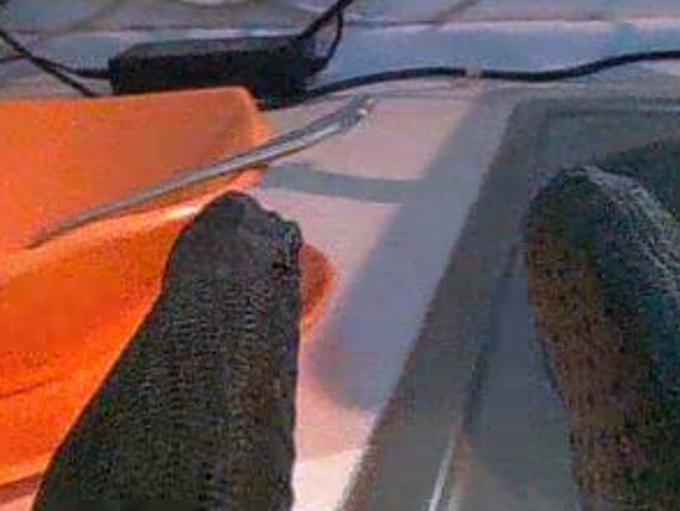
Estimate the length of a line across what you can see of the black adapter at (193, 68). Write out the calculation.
Actual size: about 12.9 cm
Edge pixels: (109, 68), (313, 68)
Size in pixels = 313 - 109 = 204 px
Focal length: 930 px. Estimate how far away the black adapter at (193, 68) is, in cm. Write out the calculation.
Distance = focal length * actual size / size in pixels = 930 * 12.9 / 204 = 58.8 cm
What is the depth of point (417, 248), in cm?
35.3
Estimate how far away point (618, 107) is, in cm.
50.6
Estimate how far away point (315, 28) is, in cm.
55.3
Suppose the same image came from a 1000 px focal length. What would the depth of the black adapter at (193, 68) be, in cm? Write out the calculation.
Distance = focal length * actual size / size in pixels = 1000 * 12.9 / 204 = 63.2 cm
